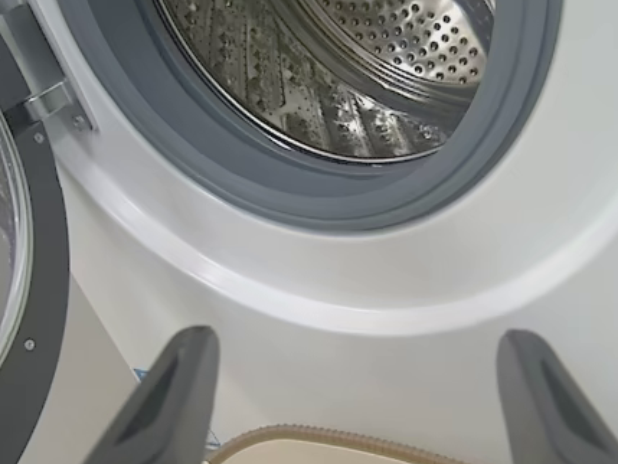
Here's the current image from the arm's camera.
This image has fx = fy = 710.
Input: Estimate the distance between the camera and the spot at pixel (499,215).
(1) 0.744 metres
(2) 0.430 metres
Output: (2)
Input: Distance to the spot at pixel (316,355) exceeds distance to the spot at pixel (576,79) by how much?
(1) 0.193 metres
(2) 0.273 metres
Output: (1)
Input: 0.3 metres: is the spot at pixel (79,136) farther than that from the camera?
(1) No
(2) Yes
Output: (2)
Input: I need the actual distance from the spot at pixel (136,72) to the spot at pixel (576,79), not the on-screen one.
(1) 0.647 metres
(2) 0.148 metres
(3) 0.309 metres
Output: (3)
